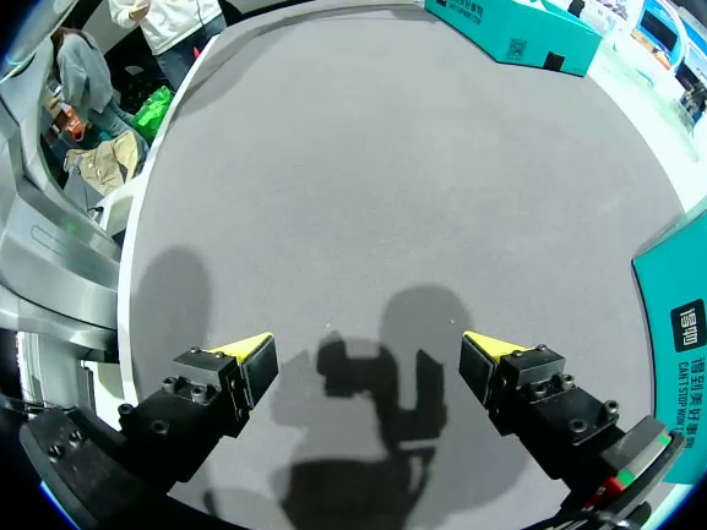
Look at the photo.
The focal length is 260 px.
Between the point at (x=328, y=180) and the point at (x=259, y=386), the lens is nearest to the point at (x=259, y=386).
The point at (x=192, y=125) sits 12.8 inches from the camera.
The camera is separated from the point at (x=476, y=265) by 8.1 inches.
